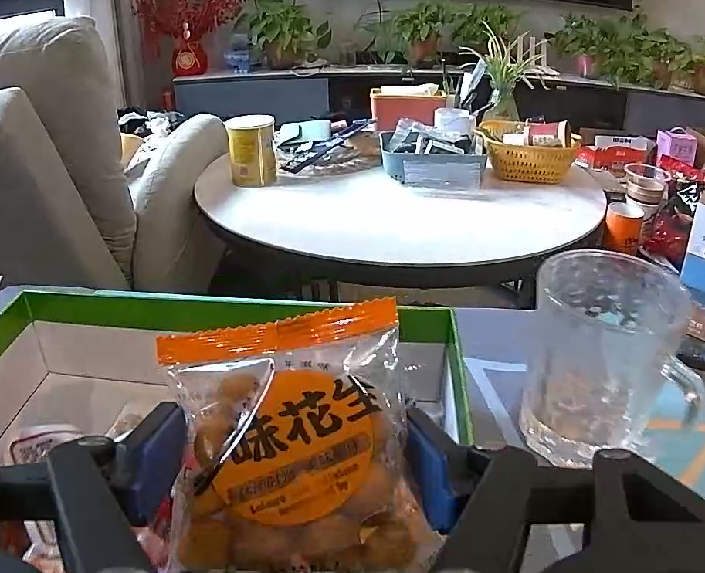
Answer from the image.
what depth is the orange peanut packet @ (293, 445) at
(Unit: m)
0.115 m
The point at (501, 374) — depth, in m?
0.370 m
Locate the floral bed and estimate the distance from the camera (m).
I don't see any floral bed in this image.
how far away is the point at (475, 272) from the camera in this shot
(Unit: m)
0.737 m
